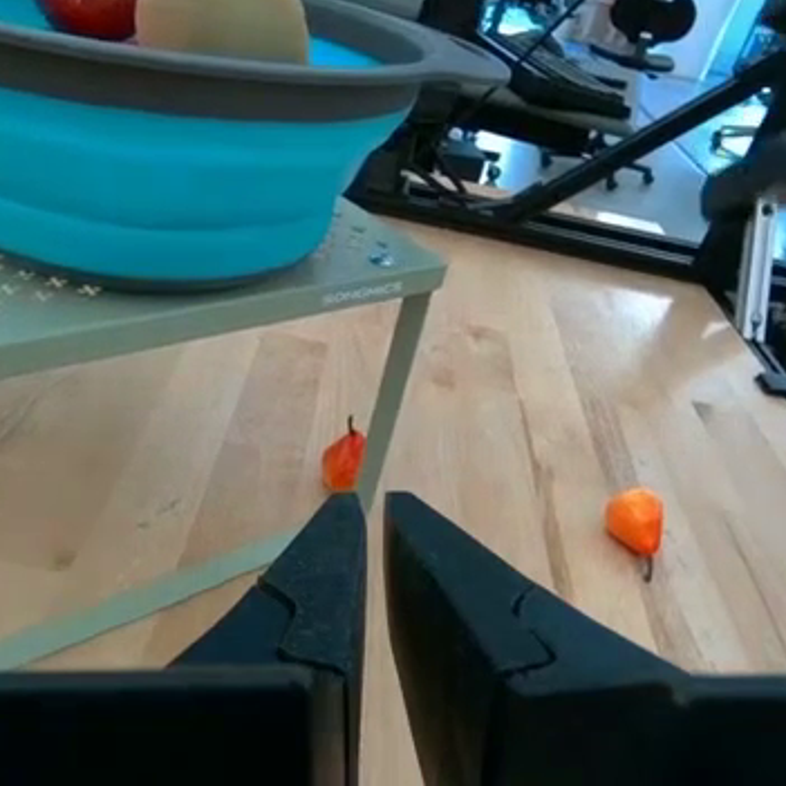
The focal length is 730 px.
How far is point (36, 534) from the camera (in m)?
0.342
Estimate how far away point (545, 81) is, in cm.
104.6
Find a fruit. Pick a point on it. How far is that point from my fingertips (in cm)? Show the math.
Where the fingertips would meet: at (368, 516), depth ≈ 11.0 cm
Fruit: at (213, 16), depth ≈ 20.8 cm
Forward = object depth − fingertip depth = 20.8 − 11.0 = 9.8 cm
Right of the fingertips ≈ -3.5 cm
Down from the fingertips ≈ -12.7 cm
Straight-line distance = √(forward² + right² + down²) = √(9.8² + (-3.5)² + (-12.7)²) = 16.4 cm
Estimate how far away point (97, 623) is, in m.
0.307
